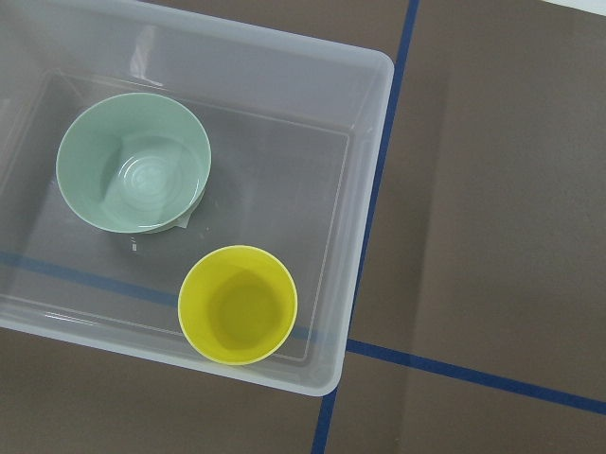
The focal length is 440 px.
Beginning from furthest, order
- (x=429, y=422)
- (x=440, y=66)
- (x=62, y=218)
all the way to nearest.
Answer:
(x=440, y=66) > (x=62, y=218) > (x=429, y=422)

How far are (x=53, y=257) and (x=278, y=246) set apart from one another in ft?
0.619

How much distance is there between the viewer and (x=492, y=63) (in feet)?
1.445

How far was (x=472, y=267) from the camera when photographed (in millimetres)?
384

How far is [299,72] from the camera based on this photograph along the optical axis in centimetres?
35.2

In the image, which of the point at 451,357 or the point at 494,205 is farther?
the point at 494,205

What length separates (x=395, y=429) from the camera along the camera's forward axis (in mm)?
346

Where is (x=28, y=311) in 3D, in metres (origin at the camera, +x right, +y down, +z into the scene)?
(-0.222, 0.067, 0.356)

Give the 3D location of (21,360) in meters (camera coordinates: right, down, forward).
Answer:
(-0.222, 0.103, 0.345)

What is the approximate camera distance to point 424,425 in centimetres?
34.7

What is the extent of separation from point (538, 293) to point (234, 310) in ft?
0.855

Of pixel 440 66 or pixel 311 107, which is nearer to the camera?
pixel 311 107

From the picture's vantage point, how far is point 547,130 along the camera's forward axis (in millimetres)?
423

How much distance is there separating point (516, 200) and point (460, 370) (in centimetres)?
16.2

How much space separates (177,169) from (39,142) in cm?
12.8

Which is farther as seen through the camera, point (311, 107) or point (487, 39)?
point (487, 39)

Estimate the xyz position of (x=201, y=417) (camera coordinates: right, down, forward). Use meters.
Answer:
(-0.079, 0.146, 0.341)

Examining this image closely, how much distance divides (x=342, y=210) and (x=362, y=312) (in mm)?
91

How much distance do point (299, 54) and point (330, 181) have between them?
114 millimetres

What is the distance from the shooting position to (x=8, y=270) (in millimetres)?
363

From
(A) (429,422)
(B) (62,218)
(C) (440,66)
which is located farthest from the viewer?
(C) (440,66)

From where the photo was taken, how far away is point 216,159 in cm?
39.9

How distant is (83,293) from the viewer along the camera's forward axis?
14.24 inches
